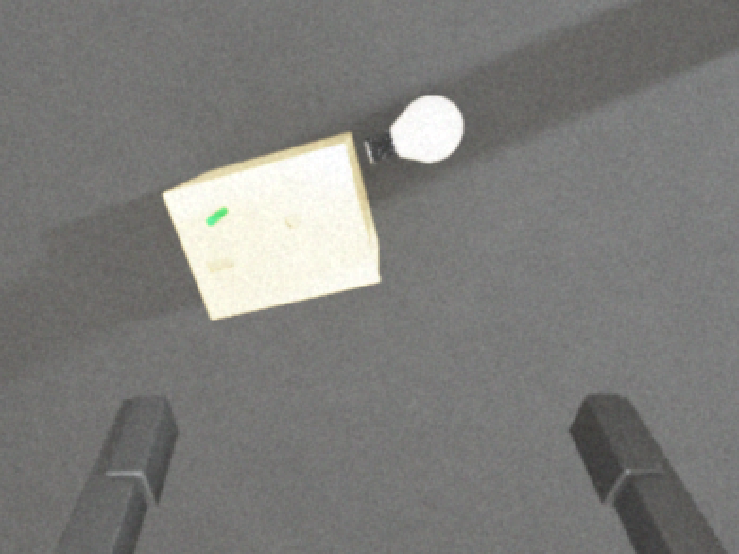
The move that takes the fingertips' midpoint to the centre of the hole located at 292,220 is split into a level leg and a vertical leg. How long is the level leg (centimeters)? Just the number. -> 4.2
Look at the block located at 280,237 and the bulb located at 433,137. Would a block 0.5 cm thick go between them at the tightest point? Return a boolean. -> True
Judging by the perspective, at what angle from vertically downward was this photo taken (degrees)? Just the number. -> 20
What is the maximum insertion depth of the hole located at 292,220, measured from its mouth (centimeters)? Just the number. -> 0.3
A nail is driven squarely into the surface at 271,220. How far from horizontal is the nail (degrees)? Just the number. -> 90
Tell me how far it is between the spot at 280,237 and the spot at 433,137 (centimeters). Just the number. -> 10.3
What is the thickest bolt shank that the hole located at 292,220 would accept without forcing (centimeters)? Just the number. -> 0.8
